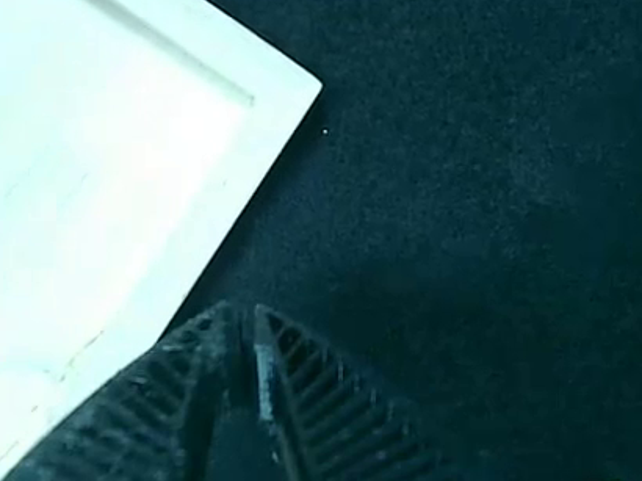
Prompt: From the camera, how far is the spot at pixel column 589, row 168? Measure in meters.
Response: 0.166 m

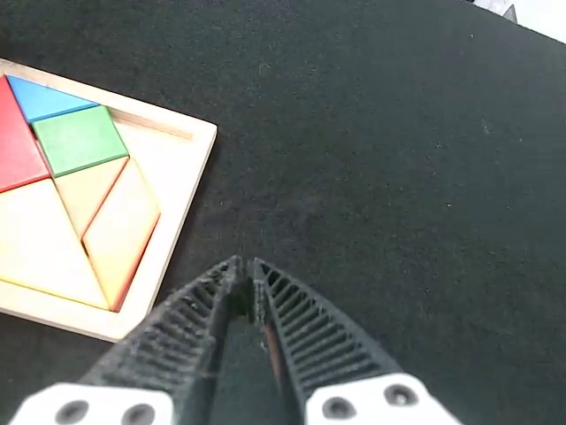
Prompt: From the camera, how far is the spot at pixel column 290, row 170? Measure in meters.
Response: 0.223 m

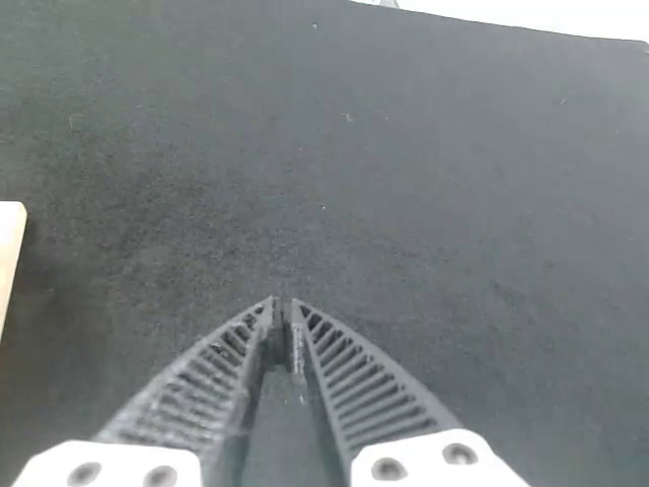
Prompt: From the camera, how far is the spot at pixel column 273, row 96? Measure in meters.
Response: 0.294 m

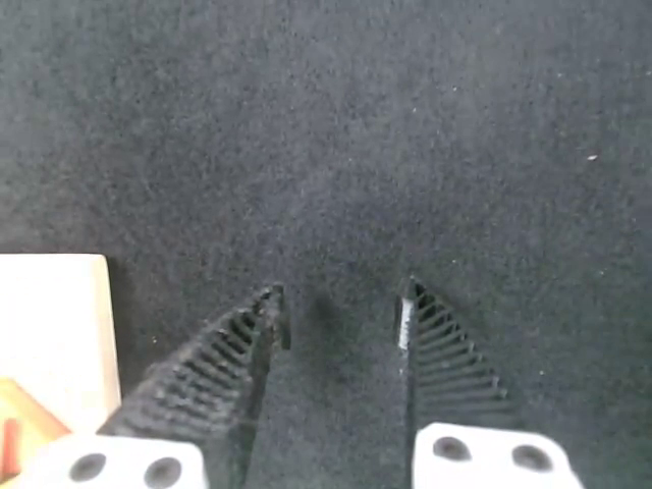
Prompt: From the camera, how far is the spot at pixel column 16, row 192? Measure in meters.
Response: 0.138 m

